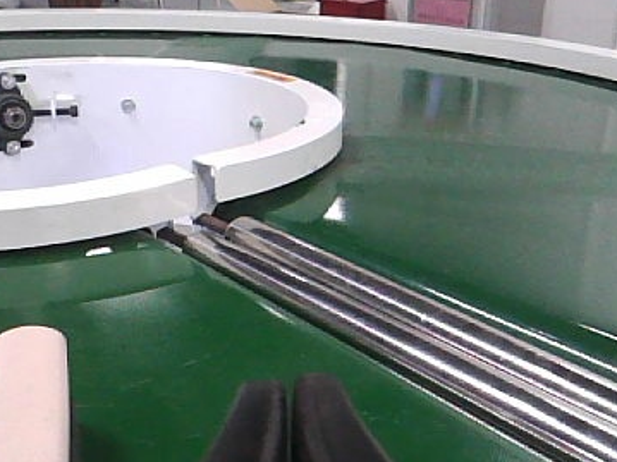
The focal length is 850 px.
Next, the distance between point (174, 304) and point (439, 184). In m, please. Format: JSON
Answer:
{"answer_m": 0.342}
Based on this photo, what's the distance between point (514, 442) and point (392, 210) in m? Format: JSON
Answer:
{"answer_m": 0.337}
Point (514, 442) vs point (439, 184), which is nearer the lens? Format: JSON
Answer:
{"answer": "point (514, 442)"}
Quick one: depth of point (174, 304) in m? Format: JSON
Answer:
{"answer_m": 0.554}
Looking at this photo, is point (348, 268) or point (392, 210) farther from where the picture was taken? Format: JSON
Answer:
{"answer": "point (392, 210)"}
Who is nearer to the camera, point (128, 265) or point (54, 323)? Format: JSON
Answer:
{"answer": "point (54, 323)"}
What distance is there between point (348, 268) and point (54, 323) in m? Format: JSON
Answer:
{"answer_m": 0.211}
